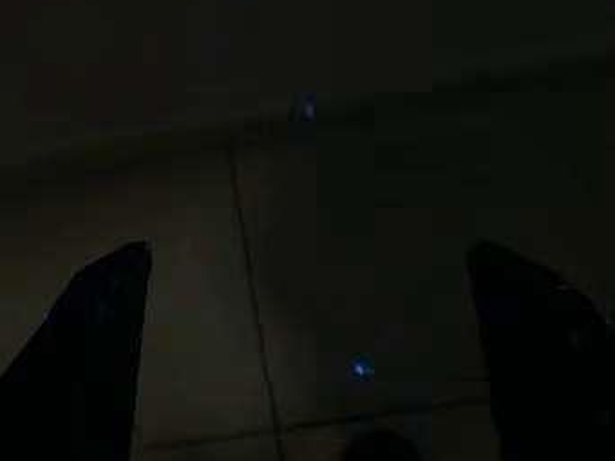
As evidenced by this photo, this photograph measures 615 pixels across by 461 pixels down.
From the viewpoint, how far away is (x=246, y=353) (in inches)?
26.66

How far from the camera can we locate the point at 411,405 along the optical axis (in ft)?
2.20

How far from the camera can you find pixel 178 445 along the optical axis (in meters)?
0.67

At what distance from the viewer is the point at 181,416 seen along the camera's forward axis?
2.197ft

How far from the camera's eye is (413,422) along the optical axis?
66.8cm

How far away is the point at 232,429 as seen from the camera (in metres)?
0.67

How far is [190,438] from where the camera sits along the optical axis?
0.67m
